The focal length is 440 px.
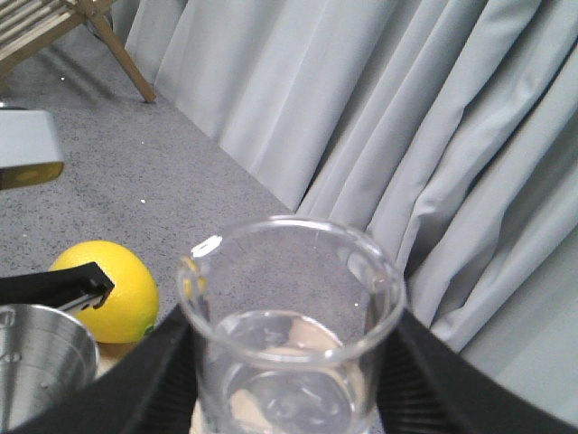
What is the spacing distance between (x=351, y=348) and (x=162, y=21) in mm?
808

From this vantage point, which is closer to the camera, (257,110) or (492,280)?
(492,280)

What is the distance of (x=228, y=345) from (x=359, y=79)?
1.915 ft

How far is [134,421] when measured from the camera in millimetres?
66

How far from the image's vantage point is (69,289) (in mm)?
214

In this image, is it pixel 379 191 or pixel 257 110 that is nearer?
pixel 379 191

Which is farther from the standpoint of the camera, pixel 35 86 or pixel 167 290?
pixel 35 86

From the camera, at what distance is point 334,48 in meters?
0.58

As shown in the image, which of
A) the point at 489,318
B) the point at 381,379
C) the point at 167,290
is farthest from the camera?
the point at 489,318

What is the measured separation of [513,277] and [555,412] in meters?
0.16

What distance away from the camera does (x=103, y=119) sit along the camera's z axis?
2.104ft

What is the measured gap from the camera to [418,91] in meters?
0.52

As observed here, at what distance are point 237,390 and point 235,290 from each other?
3.1 cm

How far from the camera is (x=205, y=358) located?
3.59 inches

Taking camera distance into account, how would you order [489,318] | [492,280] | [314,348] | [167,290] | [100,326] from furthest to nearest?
[489,318], [492,280], [167,290], [100,326], [314,348]

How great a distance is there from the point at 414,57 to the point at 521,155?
0.16 metres

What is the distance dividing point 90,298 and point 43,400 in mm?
77

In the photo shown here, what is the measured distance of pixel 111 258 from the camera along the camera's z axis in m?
0.31

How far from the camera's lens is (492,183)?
1.570 ft

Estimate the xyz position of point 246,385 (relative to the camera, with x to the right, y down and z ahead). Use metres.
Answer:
(-0.010, 0.037, 0.092)

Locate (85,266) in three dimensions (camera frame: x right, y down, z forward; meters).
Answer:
(-0.104, 0.029, 0.223)

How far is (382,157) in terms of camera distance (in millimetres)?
560

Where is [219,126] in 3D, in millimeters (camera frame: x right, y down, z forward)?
(-125, -138, 753)
